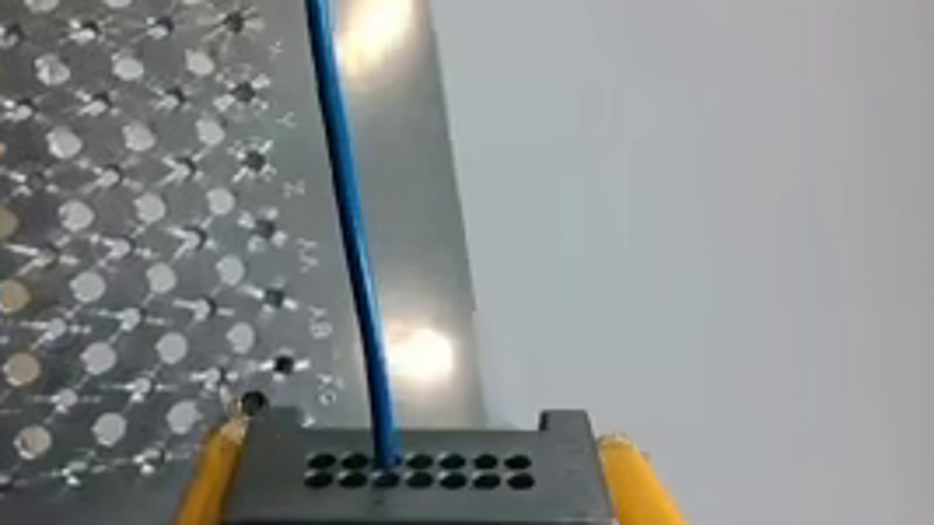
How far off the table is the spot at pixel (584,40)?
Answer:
Its height is 0.0 centimetres.
